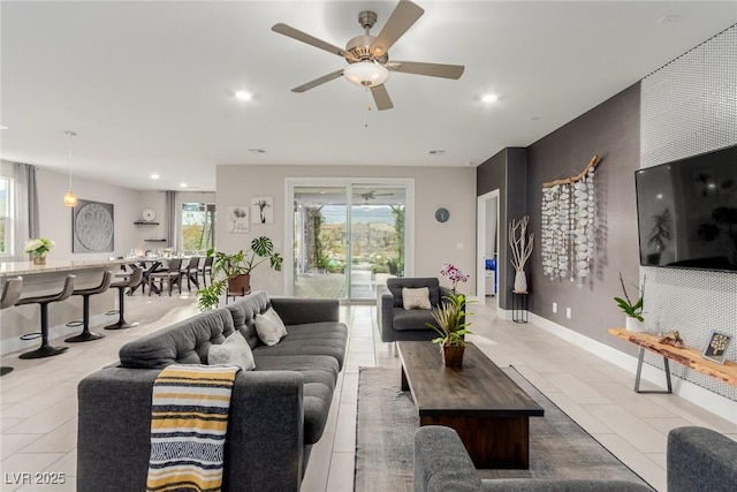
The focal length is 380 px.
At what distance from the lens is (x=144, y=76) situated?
11.1 feet

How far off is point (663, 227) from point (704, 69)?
1.20 meters

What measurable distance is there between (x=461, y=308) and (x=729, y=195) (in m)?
1.89

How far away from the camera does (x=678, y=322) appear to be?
10.0 feet

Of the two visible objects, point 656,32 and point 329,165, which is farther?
point 329,165

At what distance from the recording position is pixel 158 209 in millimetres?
10992

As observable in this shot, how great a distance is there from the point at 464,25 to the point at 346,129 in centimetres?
261

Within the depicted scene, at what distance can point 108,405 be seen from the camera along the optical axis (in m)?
1.60

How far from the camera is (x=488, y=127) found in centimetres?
488

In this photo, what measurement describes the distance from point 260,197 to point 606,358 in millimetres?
5923

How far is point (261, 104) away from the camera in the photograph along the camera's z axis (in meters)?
4.11

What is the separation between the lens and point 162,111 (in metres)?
4.30

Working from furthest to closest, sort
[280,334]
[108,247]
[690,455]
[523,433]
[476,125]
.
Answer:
[108,247], [476,125], [280,334], [523,433], [690,455]

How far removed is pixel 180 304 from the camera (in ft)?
23.9

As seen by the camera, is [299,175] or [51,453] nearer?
[51,453]

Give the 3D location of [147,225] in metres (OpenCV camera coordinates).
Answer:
(-6.37, -0.60, 10.89)

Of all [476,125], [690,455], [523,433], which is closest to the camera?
[690,455]

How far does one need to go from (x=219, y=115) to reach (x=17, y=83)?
70.1 inches

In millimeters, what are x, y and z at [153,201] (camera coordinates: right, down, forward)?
(-6268, -1311, 11008)

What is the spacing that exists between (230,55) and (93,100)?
6.67 feet

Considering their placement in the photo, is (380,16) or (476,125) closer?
(380,16)

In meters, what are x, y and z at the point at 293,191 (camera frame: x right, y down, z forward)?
(-1.47, -1.05, 7.34)

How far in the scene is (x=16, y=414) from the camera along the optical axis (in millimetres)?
2729
